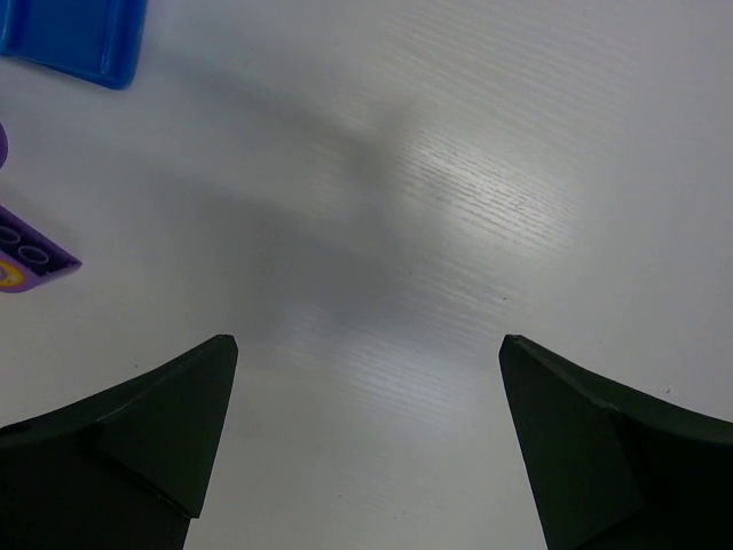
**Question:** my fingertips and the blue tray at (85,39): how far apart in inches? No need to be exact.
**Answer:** 7

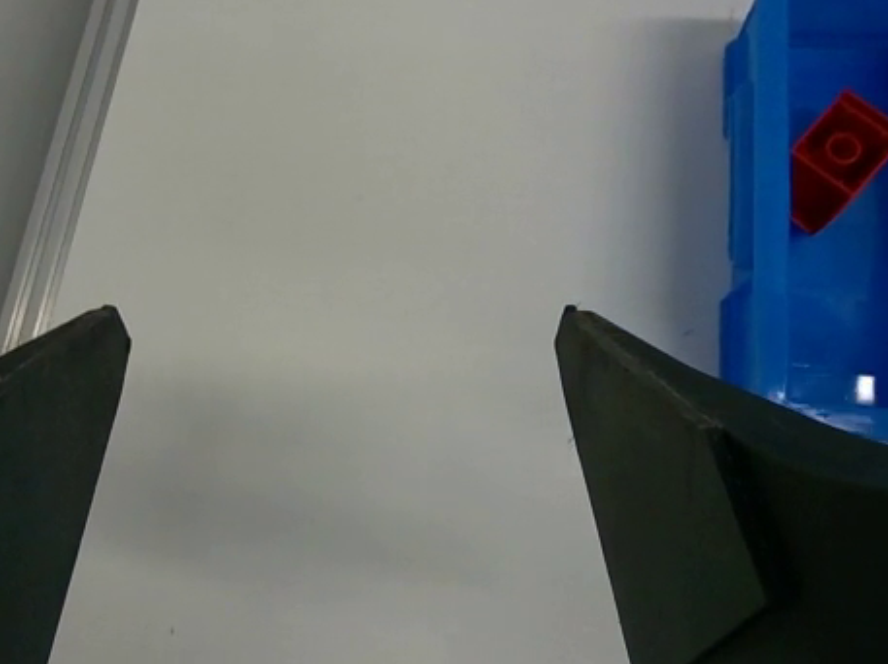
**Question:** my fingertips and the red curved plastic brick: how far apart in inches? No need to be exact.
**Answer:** 11

